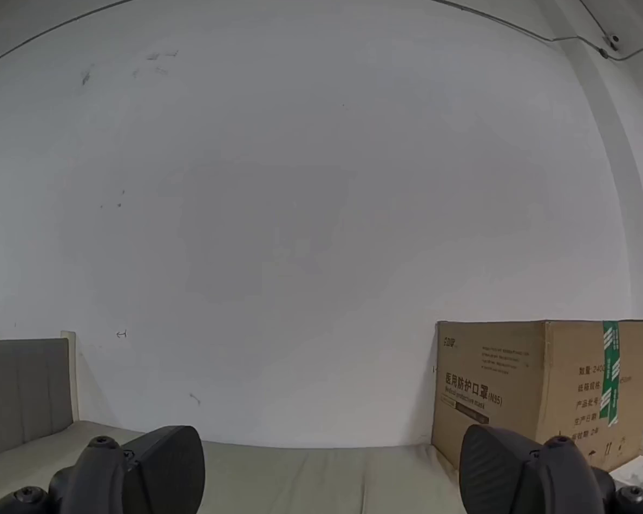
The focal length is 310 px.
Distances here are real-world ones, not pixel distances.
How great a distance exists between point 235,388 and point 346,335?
0.46m

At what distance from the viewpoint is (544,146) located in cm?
131.7

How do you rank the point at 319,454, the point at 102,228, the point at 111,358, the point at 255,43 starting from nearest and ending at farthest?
1. the point at 319,454
2. the point at 111,358
3. the point at 102,228
4. the point at 255,43

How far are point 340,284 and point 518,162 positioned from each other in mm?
1088

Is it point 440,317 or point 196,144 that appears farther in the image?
point 196,144

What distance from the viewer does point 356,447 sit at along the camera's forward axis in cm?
100.0

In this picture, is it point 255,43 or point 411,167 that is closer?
point 411,167

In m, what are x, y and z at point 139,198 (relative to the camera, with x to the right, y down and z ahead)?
(-0.772, -0.270, 1.164)

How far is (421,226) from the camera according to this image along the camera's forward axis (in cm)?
120.4

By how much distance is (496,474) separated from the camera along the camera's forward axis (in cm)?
6.9

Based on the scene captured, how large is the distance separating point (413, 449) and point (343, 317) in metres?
0.57

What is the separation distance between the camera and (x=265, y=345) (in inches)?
42.34

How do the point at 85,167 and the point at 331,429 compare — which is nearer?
the point at 331,429

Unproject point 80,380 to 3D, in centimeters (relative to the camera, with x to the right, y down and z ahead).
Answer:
(-104.1, 48.7, 97.8)

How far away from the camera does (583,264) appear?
119.2 cm

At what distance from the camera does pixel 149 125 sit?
124.3 cm

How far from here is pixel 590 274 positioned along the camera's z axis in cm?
118.3

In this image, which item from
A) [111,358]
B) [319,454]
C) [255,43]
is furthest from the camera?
[255,43]

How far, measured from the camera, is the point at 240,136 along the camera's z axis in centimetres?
125.2

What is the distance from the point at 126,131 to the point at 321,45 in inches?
41.73

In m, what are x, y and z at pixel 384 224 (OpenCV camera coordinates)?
(0.246, -0.130, 1.198)

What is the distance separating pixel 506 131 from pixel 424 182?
0.61m

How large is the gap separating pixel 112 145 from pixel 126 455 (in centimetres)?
160.7
